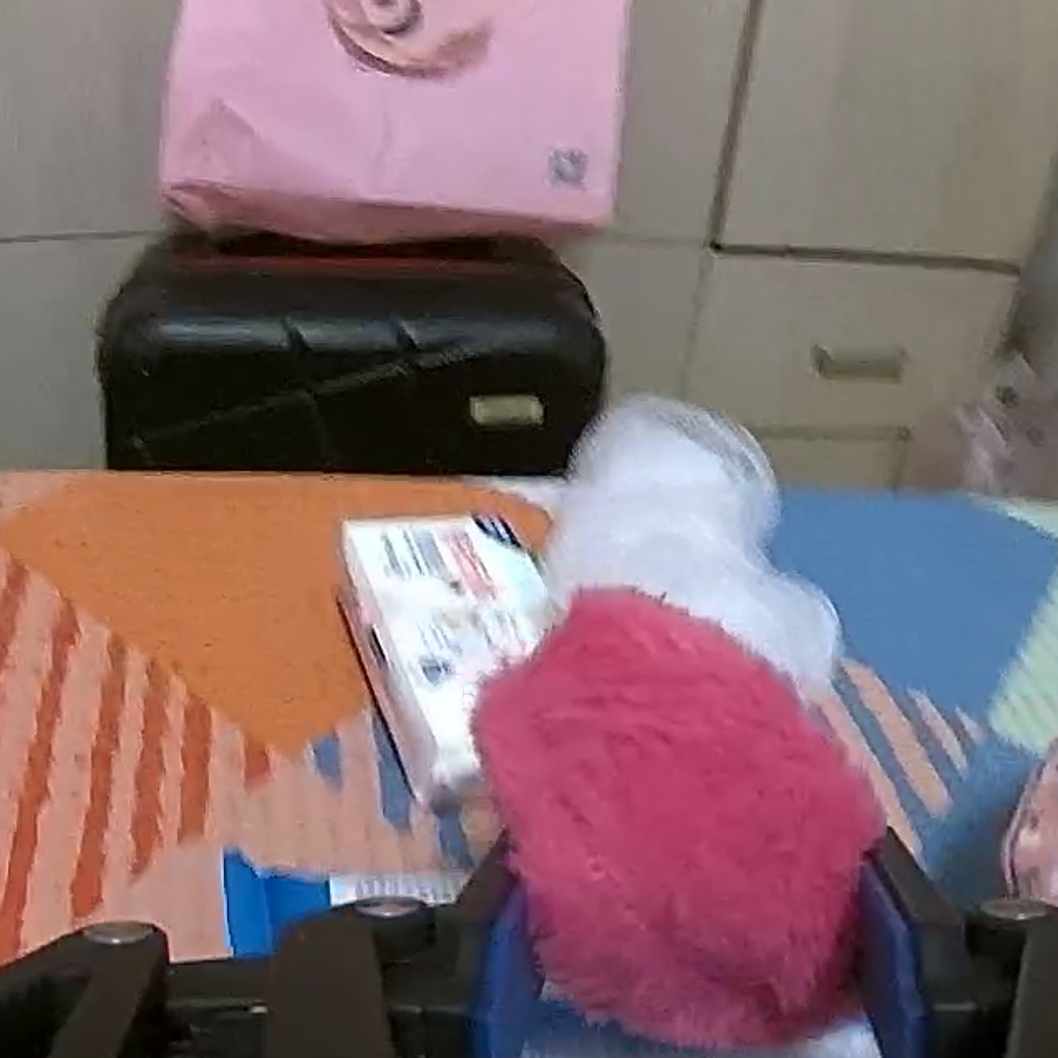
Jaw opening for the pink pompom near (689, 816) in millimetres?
About 40mm
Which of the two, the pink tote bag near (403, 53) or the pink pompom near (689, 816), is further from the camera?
The pink tote bag
